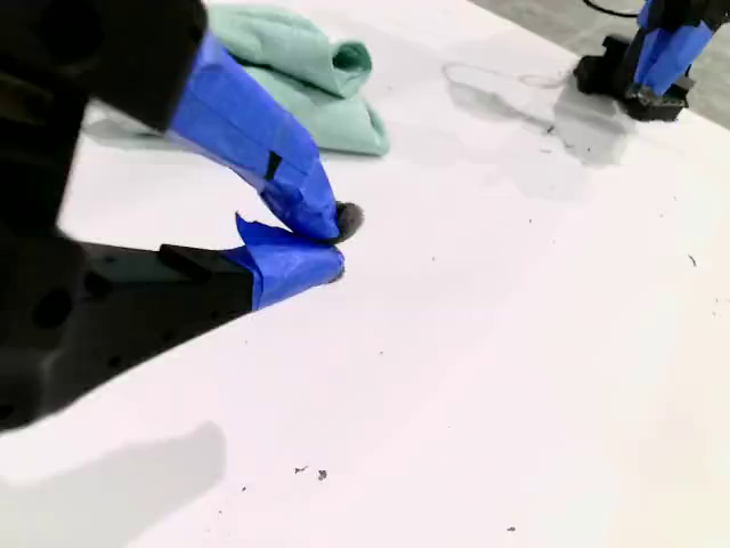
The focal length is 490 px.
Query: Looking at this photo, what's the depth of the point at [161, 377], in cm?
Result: about 17.2 cm
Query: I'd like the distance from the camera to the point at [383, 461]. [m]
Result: about 0.171 m
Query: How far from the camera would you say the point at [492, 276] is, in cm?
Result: about 25.3 cm
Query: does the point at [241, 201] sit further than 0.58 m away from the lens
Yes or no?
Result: no
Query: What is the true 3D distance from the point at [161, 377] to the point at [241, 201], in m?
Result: about 0.107 m
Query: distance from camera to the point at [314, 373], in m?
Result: about 0.188 m
